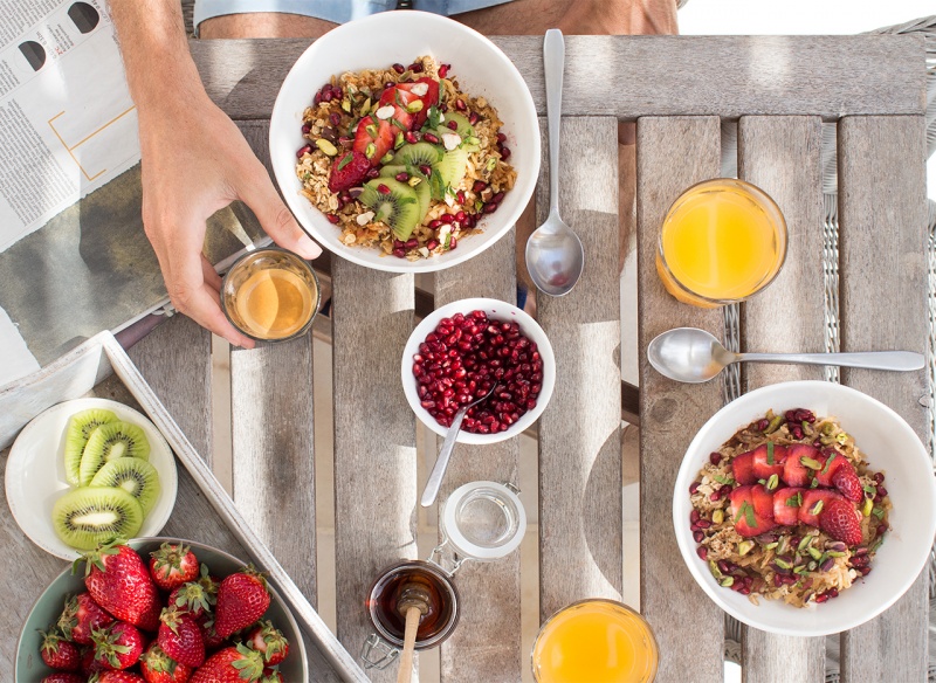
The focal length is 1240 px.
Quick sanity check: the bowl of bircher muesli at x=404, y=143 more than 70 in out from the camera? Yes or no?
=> no
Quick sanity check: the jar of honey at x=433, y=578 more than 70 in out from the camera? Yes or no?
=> no
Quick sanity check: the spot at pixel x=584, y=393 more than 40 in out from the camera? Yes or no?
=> no
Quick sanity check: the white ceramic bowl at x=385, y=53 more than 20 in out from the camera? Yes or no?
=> yes
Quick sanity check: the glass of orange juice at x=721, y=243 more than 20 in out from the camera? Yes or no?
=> yes
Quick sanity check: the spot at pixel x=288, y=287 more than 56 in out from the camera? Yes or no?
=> no
